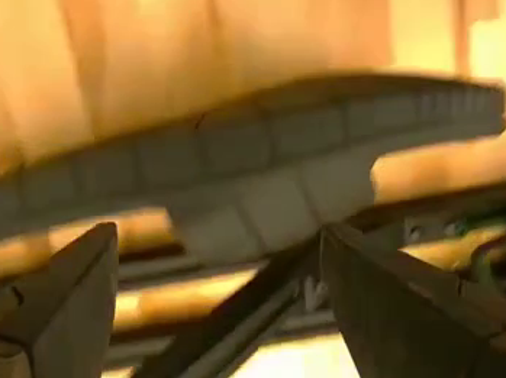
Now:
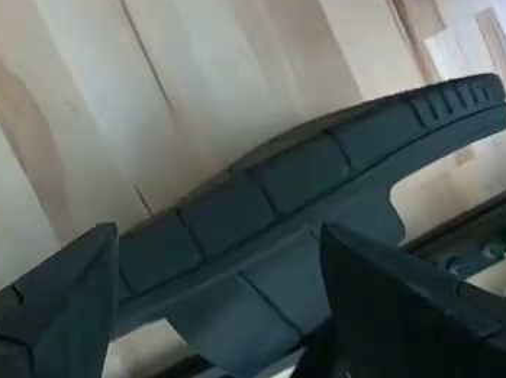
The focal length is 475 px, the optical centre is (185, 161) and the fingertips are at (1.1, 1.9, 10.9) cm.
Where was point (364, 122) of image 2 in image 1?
[372, 101]
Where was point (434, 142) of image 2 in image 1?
[424, 133]
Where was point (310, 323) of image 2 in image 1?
[277, 244]
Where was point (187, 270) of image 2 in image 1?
[190, 179]
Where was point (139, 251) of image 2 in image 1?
[155, 154]
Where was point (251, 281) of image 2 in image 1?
[238, 200]
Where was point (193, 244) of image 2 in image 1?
[200, 159]
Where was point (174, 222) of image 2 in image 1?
[189, 137]
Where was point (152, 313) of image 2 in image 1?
[155, 201]
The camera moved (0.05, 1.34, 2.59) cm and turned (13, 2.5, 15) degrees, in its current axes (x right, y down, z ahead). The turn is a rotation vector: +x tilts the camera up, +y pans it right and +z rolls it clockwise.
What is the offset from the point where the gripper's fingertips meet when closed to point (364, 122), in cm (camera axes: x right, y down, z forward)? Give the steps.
Match in image 1: (372, 101)
Lens distortion: small
Without the rotation = (372, 101) rotated by (-13, -2.5, -15) degrees = (339, 166)
Parallax in y = 166 - 122 = 44 px
Pixels from centre = 166 - 161 = 5 px
Depth = (focal length * move down - pixels from centre * move ahead) / parallax = (475 * 1.34 - 5 * 2.59) / 44 = (636.5 - 12.95) / 44 = 623.55 / 44 = 14.2 cm
Right of the camera = (x - centre x) * depth / focal length = (364 - 185) * 14.2 / 475 = 5.4 cm
Down from the camera = (y - centre y) * depth / focal length = (122 - 161) * 14.2 / 475 = -1.2 cm
Offset = (right, down, depth) - fingertips = (5.4, -1.2, 14.2) - (1.1, 1.9, 10.9) = (4.3, -3.1, 3.3) cm
Between the fingers? no
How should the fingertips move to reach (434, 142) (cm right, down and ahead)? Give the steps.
Match in image 1: (424, 133)
Lens distortion: small
Without the rotation = (424, 133) rotated by (-13, -2.5, -15) degrees = (397, 182)
Parallax in y = 182 - 142 = 40 px
Pixels from centre = 182 - 161 = 21 px
Depth = (focal length * move down - pixels from centre * move ahead) / parallax = (475 * 1.34 - 21 * 2.59) / 40 = (636.5 - 54.39) / 40 = 582.11 / 40 = 14.6 cm
Right of the camera = (x - centre x) * depth / focal length = (434 - 185) * 14.6 / 475 = 7.7 cm
Down from the camera = (y - centre y) * depth / focal length = (142 - 161) * 14.6 / 475 = -0.6 cm
Offset = (right, down, depth) - fingertips = (7.7, -0.6, 14.6) - (1.1, 1.9, 10.9) = (6.6, -2.5, 3.7) cm
Between the fingers? no
